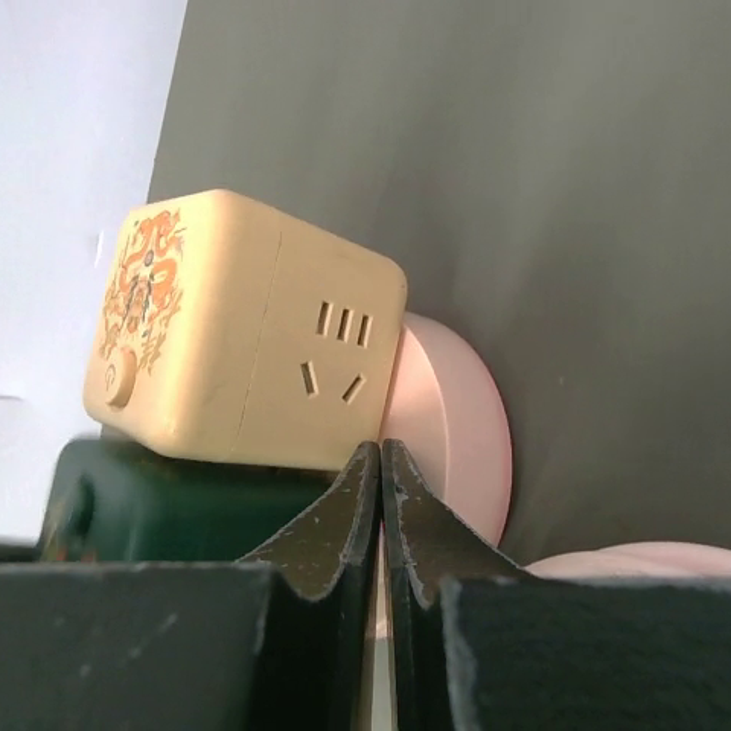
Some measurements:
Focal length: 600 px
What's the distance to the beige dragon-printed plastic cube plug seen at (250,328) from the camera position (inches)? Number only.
4.9
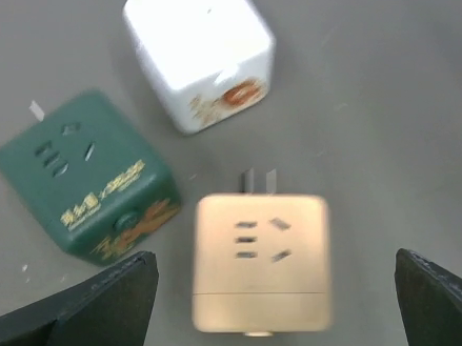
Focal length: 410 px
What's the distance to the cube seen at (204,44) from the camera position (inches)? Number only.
7.8
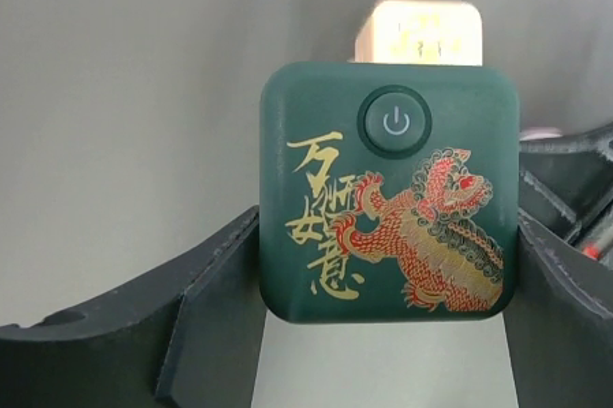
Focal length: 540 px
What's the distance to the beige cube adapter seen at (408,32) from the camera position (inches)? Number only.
10.3
